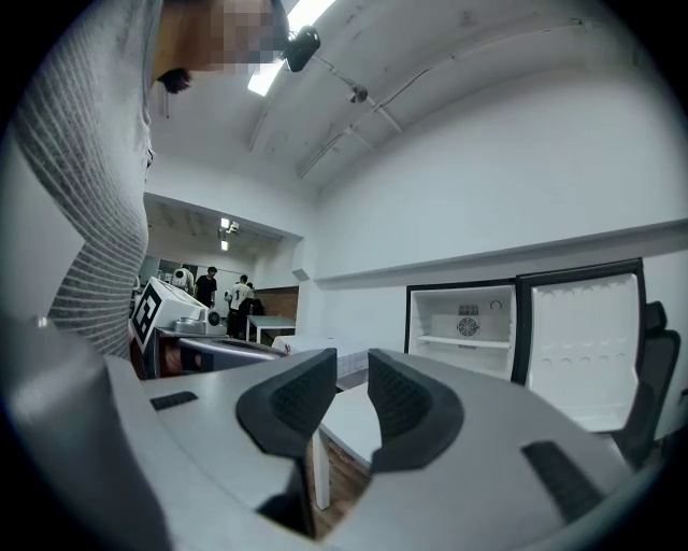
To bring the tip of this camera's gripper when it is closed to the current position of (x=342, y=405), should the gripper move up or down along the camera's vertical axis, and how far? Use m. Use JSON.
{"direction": "down", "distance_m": 0.481}

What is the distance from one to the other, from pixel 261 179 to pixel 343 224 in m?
1.523

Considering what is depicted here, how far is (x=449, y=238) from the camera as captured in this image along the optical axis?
1070 millimetres

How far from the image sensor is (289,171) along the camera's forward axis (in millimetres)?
2508

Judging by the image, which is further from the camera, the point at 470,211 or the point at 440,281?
the point at 440,281

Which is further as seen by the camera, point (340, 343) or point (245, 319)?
point (245, 319)

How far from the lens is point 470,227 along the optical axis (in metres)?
0.961

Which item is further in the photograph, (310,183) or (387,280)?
(310,183)

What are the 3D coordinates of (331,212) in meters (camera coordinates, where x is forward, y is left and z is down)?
(2.417, 0.231, -0.916)

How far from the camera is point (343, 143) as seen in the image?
1.903 metres

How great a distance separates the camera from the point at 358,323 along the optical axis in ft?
5.835

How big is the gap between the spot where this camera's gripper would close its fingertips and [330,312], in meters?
2.181

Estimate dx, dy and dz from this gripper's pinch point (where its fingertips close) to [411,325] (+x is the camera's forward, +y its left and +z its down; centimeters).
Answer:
(51.7, -27.1, 16.6)

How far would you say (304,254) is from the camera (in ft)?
8.122

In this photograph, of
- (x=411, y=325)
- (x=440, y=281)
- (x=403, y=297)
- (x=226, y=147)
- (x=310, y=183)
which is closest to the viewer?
(x=411, y=325)

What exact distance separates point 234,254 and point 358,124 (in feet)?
20.092

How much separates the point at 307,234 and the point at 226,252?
4837 mm

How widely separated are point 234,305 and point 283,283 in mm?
1317

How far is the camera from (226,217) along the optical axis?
1967 mm

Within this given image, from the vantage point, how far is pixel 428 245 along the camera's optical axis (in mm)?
1195

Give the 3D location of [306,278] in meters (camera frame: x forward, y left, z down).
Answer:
(2.523, 0.627, 0.097)

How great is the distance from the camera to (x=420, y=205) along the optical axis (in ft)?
4.213

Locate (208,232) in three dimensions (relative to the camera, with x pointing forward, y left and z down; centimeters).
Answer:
(495.3, 520.7, -146.7)

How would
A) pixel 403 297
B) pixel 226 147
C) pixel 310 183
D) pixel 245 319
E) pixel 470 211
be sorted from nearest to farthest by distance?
1. pixel 470 211
2. pixel 403 297
3. pixel 226 147
4. pixel 310 183
5. pixel 245 319

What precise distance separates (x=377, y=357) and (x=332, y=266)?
206.3 cm

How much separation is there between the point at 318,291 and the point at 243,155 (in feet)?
8.213

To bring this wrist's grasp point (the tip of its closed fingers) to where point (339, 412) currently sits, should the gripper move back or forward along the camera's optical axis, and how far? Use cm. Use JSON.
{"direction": "forward", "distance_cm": 39.0}
